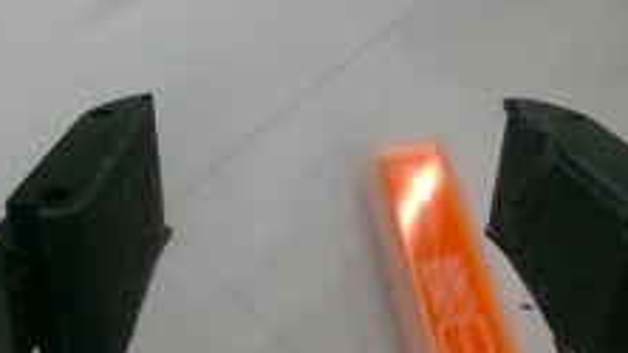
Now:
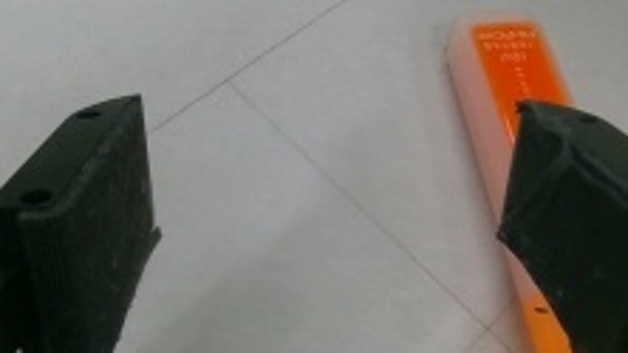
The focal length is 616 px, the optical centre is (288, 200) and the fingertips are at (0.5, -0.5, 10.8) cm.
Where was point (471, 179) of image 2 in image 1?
[381, 301]
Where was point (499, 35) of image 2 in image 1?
[402, 163]
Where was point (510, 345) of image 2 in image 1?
out of view
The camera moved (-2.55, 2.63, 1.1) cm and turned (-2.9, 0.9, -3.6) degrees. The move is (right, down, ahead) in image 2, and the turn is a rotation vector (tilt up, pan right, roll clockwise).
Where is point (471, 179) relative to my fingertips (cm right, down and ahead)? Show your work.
In image 1: (381, 301)
Lens distortion: small
Without the rotation = (381, 301) rotated by (2.9, -0.9, 3.6) degrees = (365, 274)
Shift in x = 365 - 471 = -106 px
Pixels from centre = 365 - 288 = 77 px
Depth = (focal length * move right - pixels from centre * move ahead) / shift = (616 * (-2.55) - 77 * 1.1) / (-106) = (-1570.8 - 84.7) / (-106) = -1655.5 / (-106) = 15.6 cm
Right of the camera = (x - centre x) * depth / focal length = (471 - 288) * 15.6 / 616 = 4.6 cm
Down from the camera = (y - centre y) * depth / focal length = (179 - 200) * 15.6 / 616 = -0.5 cm
Offset = (right, down, depth) - fingertips = (4.6, -0.5, 15.6) - (0.5, -0.5, 10.8) = (4.1, 0.0, 4.8) cm
Would the fingertips close on that exact spot? no
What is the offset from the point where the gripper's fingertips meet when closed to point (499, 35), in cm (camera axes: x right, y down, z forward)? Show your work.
In image 1: (402, 163)
Lens distortion: small
Without the rotation = (402, 163) rotated by (2.9, -0.9, 3.6) degrees = (396, 139)
Shift in y = 139 - 35 = 104 px
Pixels from centre = 139 - 200 = -61 px
Depth = (focal length * move down - pixels from centre * move ahead) / shift = (616 * 2.63 - (-61) * 1.1) / 104 = (1620.08 - (-67.1)) / 104 = 1687.18 / 104 = 16.2 cm
Right of the camera = (x - centre x) * depth / focal length = (499 - 288) * 16.2 / 616 = 5.5 cm
Down from the camera = (y - centre y) * depth / focal length = (35 - 200) * 16.2 / 616 = -4.3 cm
Offset = (right, down, depth) - fingertips = (5.5, -4.3, 16.2) - (0.5, -0.5, 10.8) = (5.0, -3.8, 5.4) cm
Would the fingertips close on that exact spot? no
